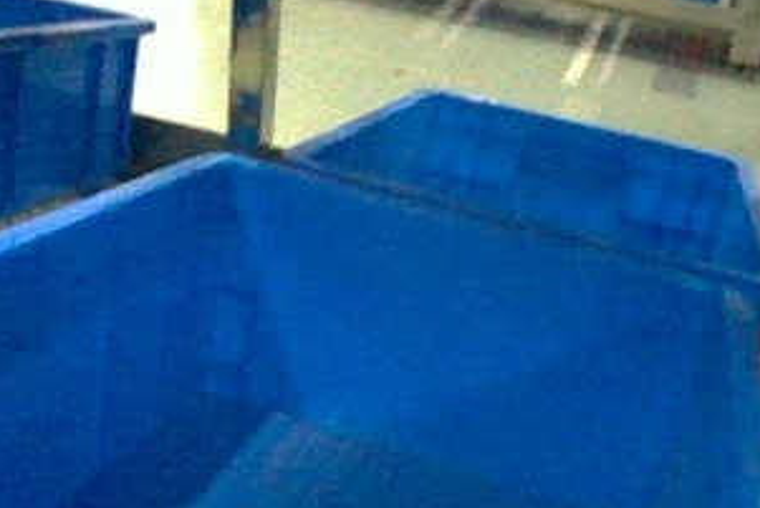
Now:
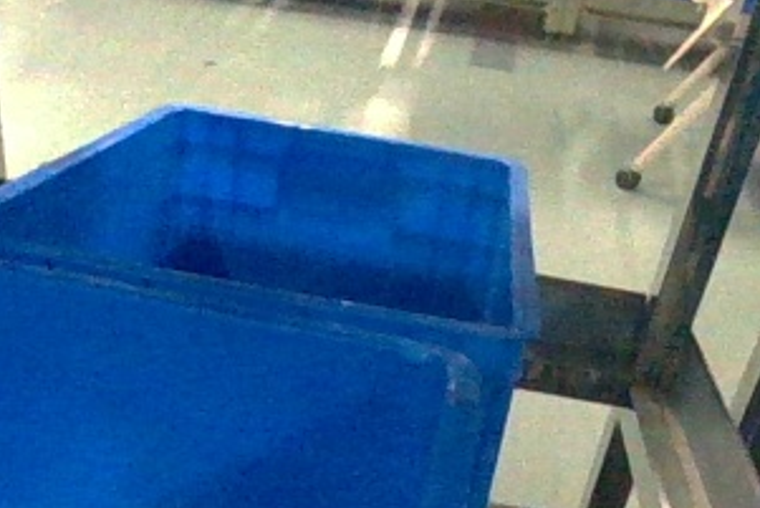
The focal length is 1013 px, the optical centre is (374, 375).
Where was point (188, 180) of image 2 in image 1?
[435, 156]
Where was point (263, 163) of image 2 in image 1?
[504, 145]
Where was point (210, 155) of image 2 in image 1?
[457, 135]
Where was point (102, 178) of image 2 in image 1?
[380, 143]
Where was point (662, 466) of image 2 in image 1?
out of view
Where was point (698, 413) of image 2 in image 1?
out of view
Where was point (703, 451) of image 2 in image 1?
out of view
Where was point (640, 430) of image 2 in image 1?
out of view
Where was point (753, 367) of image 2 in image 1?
out of view
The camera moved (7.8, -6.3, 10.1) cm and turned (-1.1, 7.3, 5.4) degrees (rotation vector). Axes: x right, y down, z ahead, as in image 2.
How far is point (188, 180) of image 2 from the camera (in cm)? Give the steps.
Same point in image 1: (435, 156)
Lens distortion: small
Corrected for the turn = (435, 156) rotated by (1.1, -7.3, -5.4) degrees = (284, 136)
Shift in x = 284 - 188 = 96 px
Pixels from centre = 284 - 374 = -90 px
Depth = (focal length * move right - pixels from centre * move ahead) / shift = (1013 * 7.8 - (-90) * 10.1) / 96 = (7901.4 - (-909)) / 96 = 8810.4 / 96 = 91.8 cm
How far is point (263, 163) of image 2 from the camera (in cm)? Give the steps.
Same point in image 1: (504, 145)
Lens distortion: small
Corrected for the turn = (504, 145) rotated by (1.1, -7.3, -5.4) degrees = (352, 121)
Shift in x = 352 - 263 = 89 px
Pixels from centre = 352 - 374 = -22 px
Depth = (focal length * move right - pixels from centre * move ahead) / shift = (1013 * 7.8 - (-22) * 10.1) / 89 = (7901.4 - (-222.2)) / 89 = 8123.6 / 89 = 91.3 cm
